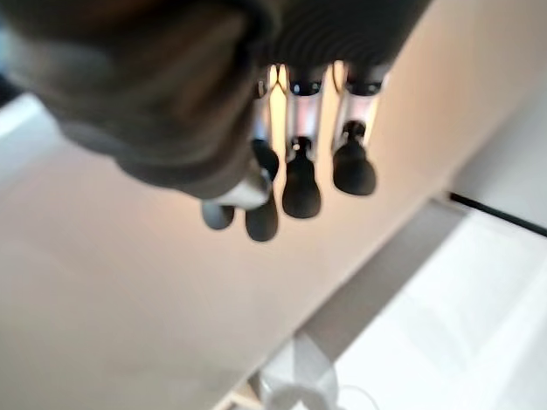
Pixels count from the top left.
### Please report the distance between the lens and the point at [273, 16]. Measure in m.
Estimated at 0.063 m.

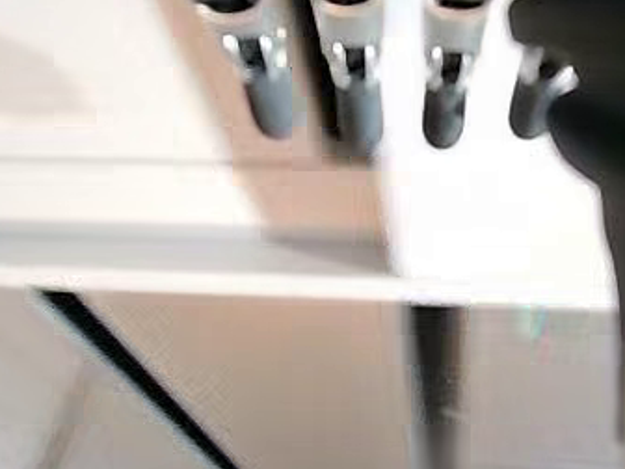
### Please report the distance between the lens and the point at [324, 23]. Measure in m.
Estimated at 0.161 m.

